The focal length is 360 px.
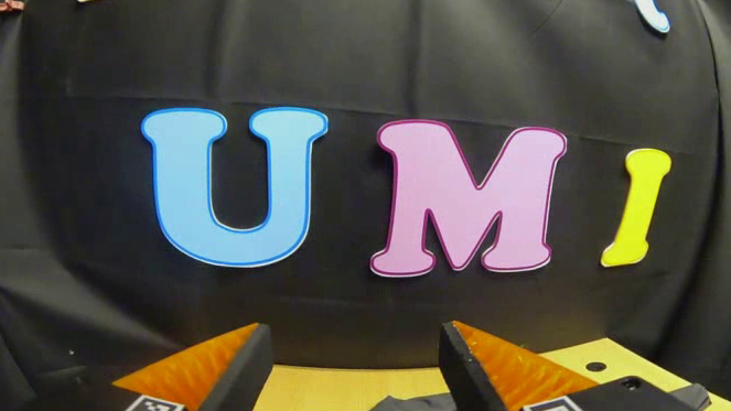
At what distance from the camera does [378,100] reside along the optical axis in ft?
1.811

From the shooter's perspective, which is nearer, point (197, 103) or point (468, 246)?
point (197, 103)

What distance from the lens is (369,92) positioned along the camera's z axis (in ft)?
1.799

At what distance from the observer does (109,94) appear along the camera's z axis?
0.505 metres

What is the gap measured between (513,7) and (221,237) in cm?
73.4

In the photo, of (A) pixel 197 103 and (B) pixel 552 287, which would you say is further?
(B) pixel 552 287

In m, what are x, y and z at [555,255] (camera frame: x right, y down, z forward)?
(0.379, 0.121, 0.631)

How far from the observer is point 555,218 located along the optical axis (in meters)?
0.609

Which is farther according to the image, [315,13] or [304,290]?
[304,290]

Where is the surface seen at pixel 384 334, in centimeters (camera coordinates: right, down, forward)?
(4.0, 30.9, 69.8)

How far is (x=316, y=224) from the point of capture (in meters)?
0.599

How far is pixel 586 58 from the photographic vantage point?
55.2 centimetres

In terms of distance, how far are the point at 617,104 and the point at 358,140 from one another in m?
0.554

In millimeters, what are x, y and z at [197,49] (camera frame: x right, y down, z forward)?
(-295, -305, 509)

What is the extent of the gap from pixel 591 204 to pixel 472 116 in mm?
328

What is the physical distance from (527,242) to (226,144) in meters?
0.575

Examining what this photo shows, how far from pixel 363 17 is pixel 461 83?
0.216 meters

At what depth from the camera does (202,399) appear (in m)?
0.081

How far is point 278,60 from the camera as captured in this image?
1.730ft

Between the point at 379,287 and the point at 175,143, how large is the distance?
471mm

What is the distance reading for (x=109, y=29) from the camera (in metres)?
0.479
